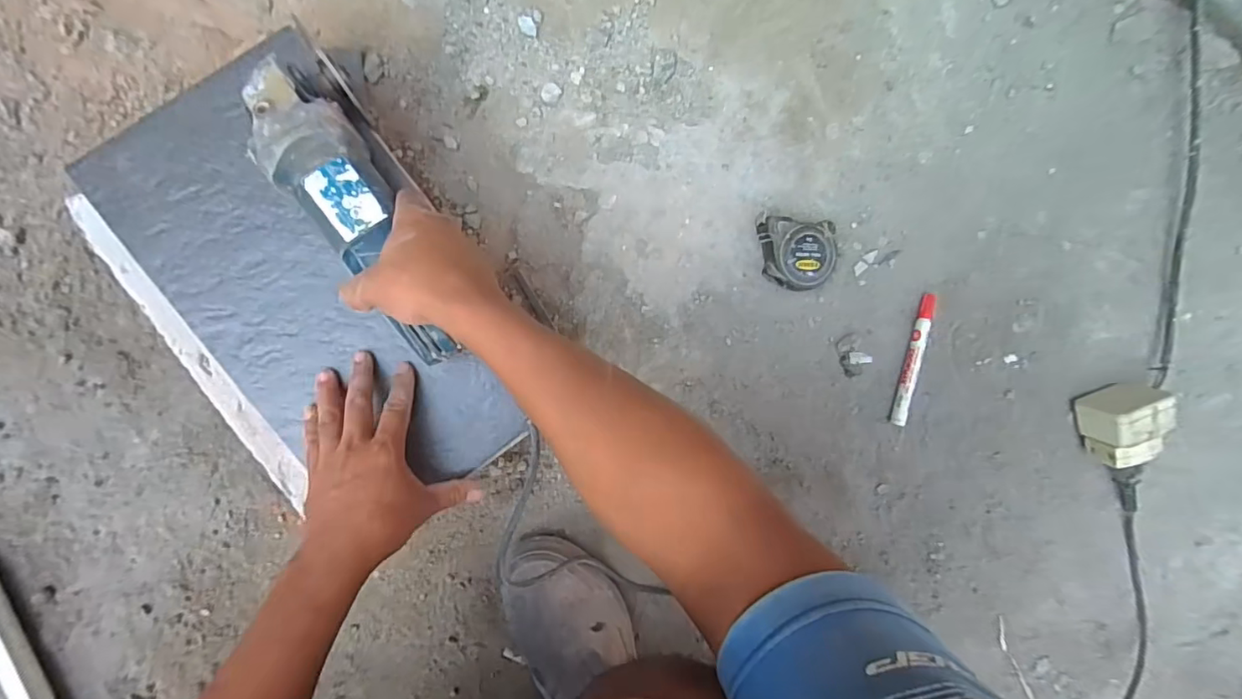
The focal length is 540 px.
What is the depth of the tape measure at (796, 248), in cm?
55.5
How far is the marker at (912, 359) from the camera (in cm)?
59.2
